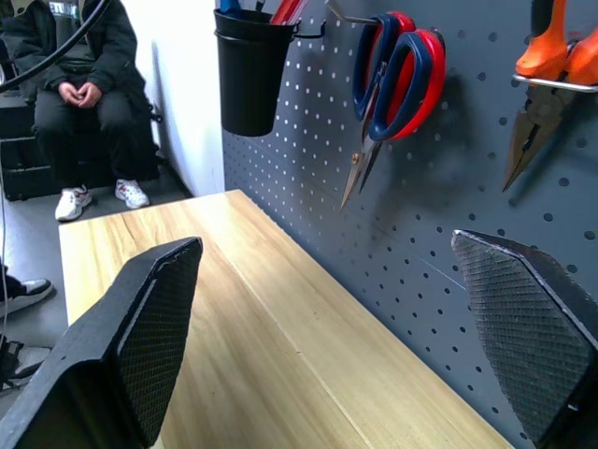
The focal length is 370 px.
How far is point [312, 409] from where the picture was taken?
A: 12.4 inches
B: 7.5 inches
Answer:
A
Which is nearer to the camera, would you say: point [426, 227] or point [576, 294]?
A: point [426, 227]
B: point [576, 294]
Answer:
B
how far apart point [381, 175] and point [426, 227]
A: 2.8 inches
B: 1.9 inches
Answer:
A
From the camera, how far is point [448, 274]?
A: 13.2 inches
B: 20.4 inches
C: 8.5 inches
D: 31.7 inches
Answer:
A
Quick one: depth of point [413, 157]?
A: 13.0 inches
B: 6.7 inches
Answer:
A
